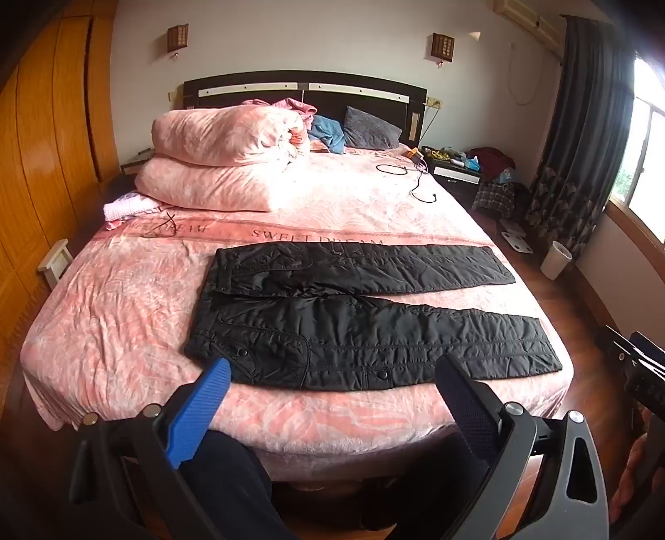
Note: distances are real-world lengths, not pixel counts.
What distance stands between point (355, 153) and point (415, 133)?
0.699m

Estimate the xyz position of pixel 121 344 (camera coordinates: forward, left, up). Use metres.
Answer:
(0.425, 0.483, -0.142)

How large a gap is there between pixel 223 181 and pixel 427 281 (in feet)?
2.437

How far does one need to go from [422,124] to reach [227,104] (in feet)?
5.152

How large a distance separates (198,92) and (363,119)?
1335 millimetres

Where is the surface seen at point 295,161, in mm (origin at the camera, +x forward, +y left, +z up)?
(1075, 168, 559)

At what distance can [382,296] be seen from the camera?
2.027ft

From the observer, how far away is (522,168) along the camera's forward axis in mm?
1989

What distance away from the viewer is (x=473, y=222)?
3.396 feet

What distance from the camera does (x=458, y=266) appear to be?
2.393 ft

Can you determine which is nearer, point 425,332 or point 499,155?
point 425,332

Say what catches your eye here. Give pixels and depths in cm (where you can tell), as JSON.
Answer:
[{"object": "black cable", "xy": [416, 183]}, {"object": "wooden wardrobe", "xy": [46, 146]}, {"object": "nightstand", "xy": [457, 170], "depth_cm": 172.3}, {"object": "white bin", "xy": [555, 260]}, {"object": "pink bed", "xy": [125, 299], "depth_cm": 50.7}, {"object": "folded pink duvet", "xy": [225, 162], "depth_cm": 76.7}]

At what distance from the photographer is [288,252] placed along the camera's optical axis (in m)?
0.679

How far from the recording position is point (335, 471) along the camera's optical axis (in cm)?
44.2

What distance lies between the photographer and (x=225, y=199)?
810 mm

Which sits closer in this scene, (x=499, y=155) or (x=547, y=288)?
(x=547, y=288)

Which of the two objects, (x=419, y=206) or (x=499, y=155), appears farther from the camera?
(x=499, y=155)

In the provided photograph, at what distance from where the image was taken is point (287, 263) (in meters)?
0.643
